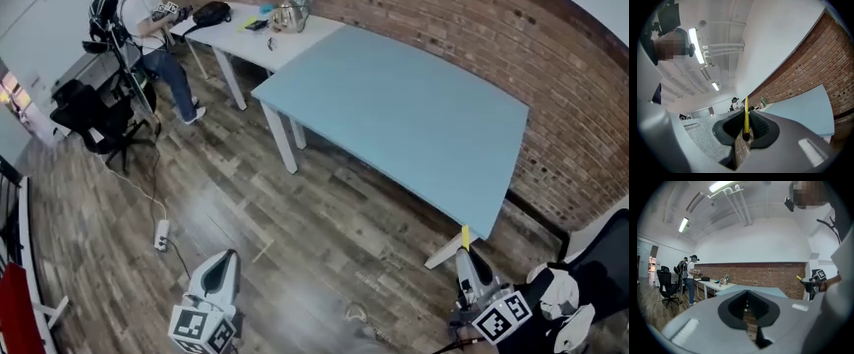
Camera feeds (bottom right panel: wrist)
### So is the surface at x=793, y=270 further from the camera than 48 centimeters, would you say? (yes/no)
yes

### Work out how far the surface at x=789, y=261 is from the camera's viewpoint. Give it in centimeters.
105.5 centimeters or so.

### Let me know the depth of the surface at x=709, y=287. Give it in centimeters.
I'd estimate 146.0 centimeters.

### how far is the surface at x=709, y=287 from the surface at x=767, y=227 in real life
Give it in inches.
Just about 108.2 inches.

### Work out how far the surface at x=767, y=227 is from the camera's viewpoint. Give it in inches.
It's roughly 52.0 inches from the lens.

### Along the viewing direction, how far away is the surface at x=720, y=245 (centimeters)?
Roughly 175.5 centimeters.

